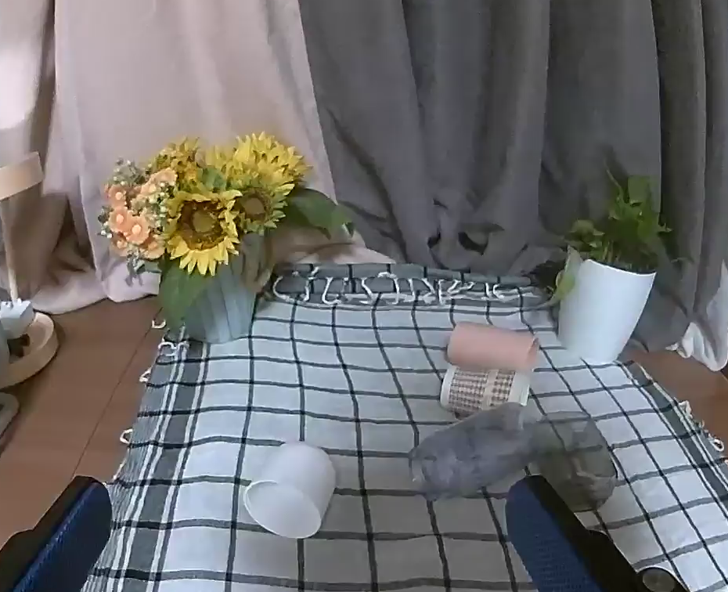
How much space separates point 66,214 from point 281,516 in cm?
64.3

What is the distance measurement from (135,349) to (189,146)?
0.29 m

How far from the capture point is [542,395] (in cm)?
57.6

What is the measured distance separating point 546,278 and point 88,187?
29.54 inches

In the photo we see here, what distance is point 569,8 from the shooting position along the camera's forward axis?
1.930ft

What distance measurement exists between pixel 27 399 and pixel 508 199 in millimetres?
725

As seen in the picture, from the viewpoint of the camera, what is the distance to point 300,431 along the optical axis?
491 mm

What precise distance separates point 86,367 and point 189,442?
0.752 ft

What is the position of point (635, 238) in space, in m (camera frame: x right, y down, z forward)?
(0.367, -0.084, 0.573)

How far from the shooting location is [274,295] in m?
0.75

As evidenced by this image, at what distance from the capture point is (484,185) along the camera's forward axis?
2.309 ft

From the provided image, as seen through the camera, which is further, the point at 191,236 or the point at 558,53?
the point at 558,53

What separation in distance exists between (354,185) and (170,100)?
12.47 inches

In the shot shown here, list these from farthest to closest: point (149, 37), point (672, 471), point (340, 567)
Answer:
1. point (149, 37)
2. point (672, 471)
3. point (340, 567)

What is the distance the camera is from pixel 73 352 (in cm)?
59.5

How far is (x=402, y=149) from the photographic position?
67.1 cm

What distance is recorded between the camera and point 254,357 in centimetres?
61.5

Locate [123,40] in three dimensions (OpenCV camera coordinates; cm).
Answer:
(-31.6, -36.4, 53.7)

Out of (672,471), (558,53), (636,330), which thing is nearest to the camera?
(672,471)

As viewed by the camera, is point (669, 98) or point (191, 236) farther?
point (669, 98)

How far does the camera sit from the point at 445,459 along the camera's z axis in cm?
39.5

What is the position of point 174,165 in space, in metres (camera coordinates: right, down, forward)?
(-0.209, -0.151, 0.499)

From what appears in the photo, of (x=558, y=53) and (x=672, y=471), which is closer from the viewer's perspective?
(x=672, y=471)
